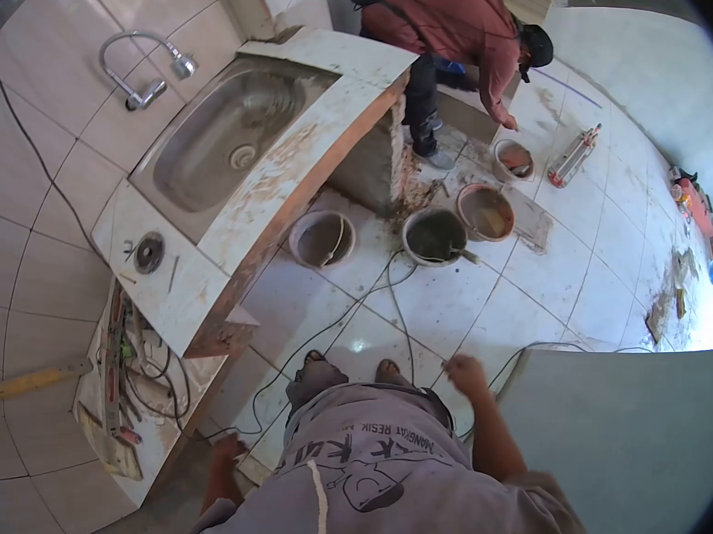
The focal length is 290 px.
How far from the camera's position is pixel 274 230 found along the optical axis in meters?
0.518

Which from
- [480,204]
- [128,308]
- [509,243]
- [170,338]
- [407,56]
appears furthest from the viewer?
[509,243]

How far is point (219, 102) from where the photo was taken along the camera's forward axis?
2.275ft

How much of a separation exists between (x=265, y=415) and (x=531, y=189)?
6.233ft

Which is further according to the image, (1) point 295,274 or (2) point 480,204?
(1) point 295,274

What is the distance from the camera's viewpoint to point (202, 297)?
1.470ft

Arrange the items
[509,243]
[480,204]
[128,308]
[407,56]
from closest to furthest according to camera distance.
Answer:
[407,56]
[128,308]
[480,204]
[509,243]

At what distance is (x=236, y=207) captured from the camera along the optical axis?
47.6 centimetres

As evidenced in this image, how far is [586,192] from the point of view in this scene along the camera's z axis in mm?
1396

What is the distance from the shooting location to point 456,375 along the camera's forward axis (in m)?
0.513

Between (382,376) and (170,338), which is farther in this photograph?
(382,376)

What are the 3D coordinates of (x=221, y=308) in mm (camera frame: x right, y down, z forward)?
(-257, 80, 500)

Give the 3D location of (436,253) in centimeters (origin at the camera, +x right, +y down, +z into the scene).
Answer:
(36.8, -6.4, 127.5)

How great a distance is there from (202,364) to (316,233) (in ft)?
2.798

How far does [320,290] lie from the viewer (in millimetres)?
1373

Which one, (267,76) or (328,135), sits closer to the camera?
(328,135)

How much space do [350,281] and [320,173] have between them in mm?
871

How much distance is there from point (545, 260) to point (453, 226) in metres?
0.651

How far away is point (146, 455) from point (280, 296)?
3.238 feet

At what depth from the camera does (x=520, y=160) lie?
130.2 centimetres

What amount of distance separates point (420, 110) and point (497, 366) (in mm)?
1257

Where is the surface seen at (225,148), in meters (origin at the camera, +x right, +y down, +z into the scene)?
(-0.375, -0.350, 0.716)

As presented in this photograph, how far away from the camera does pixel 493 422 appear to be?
1.295 feet
